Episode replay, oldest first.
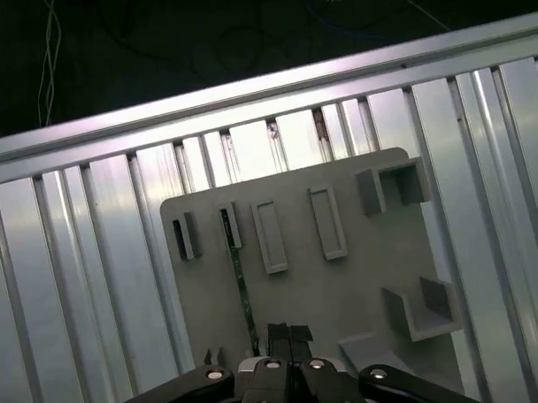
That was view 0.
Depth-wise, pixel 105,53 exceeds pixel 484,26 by 83.8 centimetres.
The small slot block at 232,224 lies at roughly 26.0 centimetres from the camera.
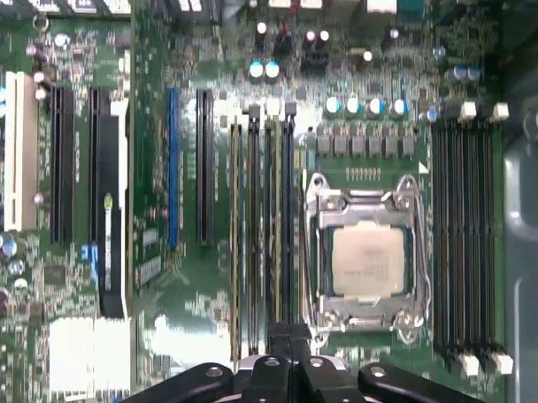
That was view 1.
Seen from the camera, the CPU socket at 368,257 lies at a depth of 20.6 centimetres.
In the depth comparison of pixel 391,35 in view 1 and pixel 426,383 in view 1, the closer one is pixel 426,383 in view 1.
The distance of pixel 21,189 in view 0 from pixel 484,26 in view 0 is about 41.4 centimetres.
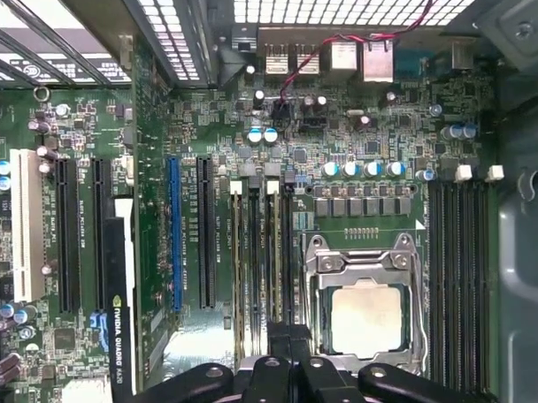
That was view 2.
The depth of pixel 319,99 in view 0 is 29.6 centimetres.
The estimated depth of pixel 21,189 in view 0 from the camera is 28.4 centimetres.
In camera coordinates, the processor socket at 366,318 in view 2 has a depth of 21.3 centimetres.
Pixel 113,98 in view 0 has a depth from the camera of 113.3 centimetres.
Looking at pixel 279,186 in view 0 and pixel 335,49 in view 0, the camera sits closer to pixel 279,186 in view 0.
